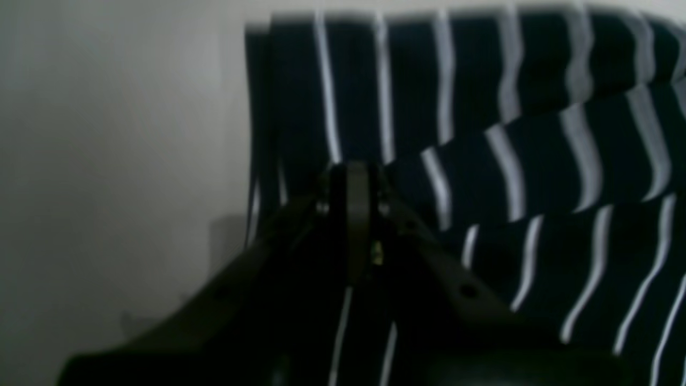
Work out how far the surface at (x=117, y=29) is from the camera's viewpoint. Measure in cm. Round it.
16 cm
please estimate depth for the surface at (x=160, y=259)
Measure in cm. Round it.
17 cm
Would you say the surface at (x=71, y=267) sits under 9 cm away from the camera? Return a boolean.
false
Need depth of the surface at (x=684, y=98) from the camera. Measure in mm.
126 mm
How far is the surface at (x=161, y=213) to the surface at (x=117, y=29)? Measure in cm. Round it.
11 cm
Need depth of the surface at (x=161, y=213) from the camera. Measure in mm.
163 mm
